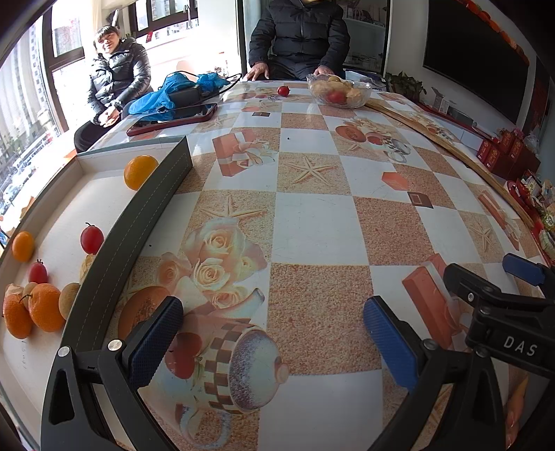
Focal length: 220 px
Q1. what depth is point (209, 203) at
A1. Around 6.5 inches.

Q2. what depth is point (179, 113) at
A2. Around 12.2 inches.

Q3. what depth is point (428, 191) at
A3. Around 7.2 inches.

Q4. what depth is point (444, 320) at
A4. Around 3.9 inches.

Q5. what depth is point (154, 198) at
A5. Around 5.7 inches.

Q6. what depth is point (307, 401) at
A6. Around 3.0 inches.

